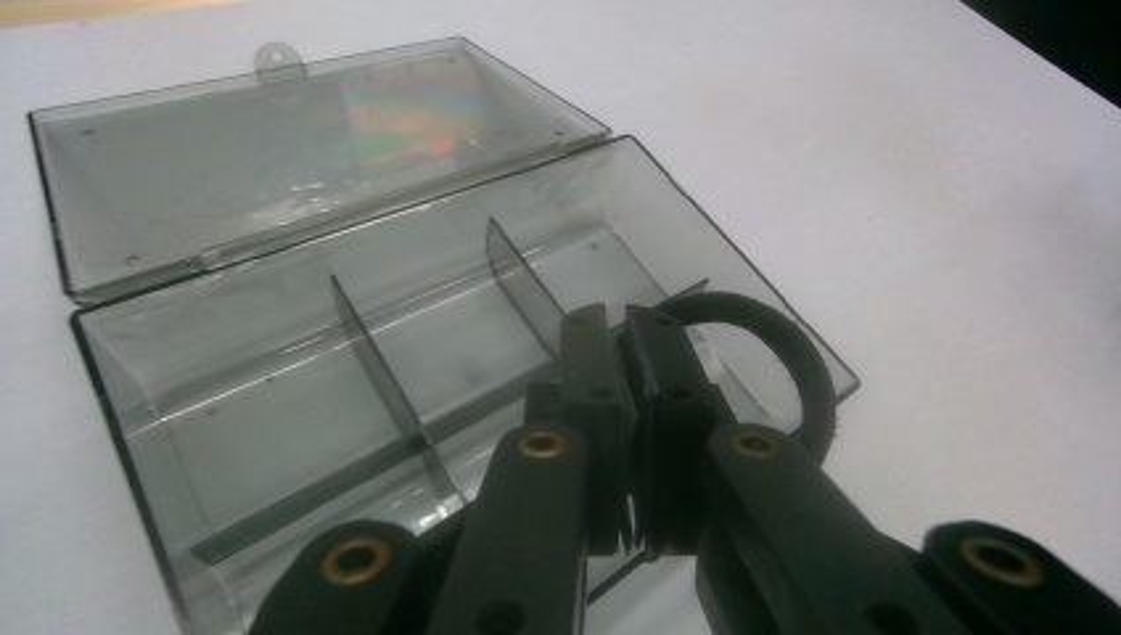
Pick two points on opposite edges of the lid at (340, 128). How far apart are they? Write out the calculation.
Real span ≈ 20.1 cm
Edge pixels: (52, 211), (519, 77)
Span in pixels = sqrt((519 - 52)^2 + (211 - 77)^2) = 486 px
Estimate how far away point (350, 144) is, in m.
0.240
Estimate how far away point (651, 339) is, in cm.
9.3
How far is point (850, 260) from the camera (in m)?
0.280
